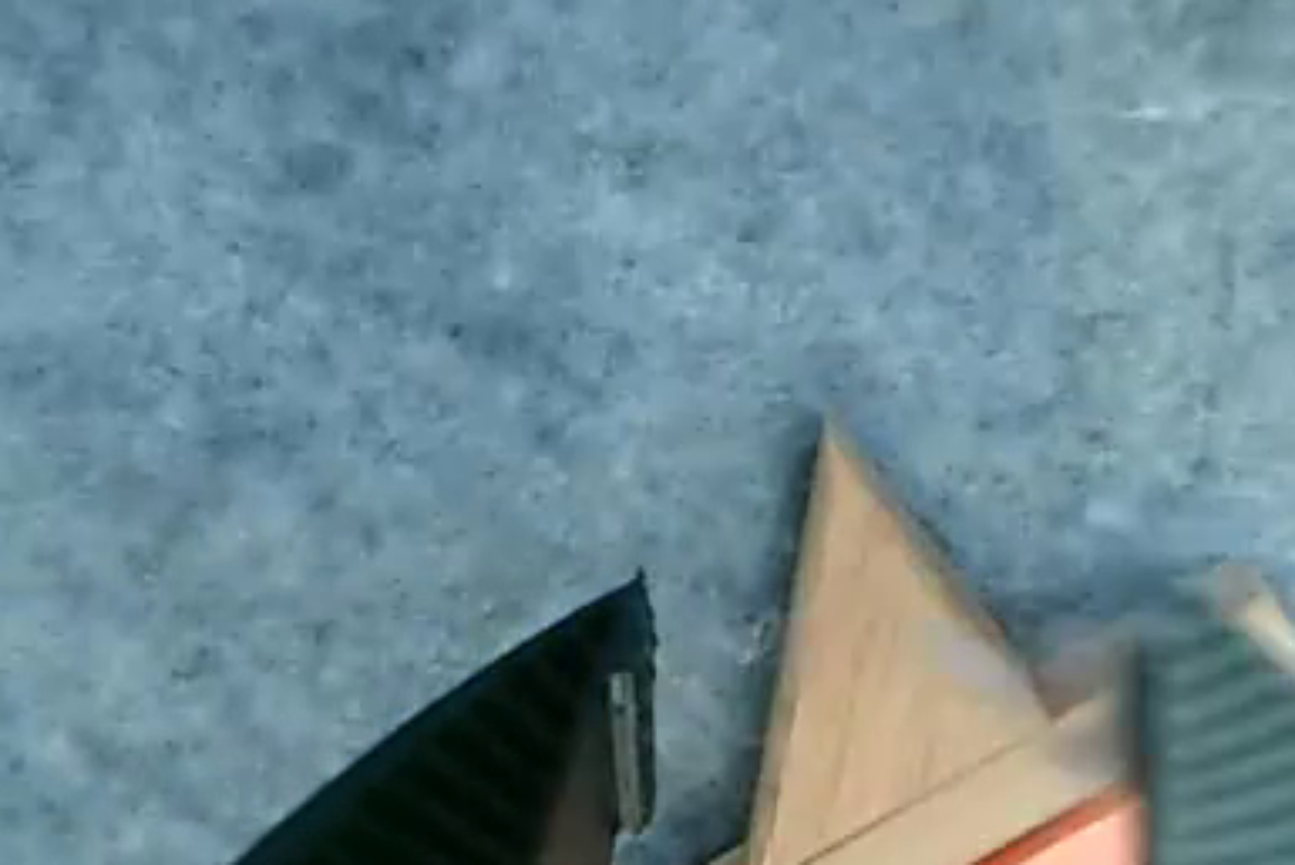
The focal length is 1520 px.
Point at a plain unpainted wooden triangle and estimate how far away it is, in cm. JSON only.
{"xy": [906, 688], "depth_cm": 14.0}
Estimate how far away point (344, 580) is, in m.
0.142
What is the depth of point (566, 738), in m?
0.111
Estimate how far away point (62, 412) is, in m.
0.135
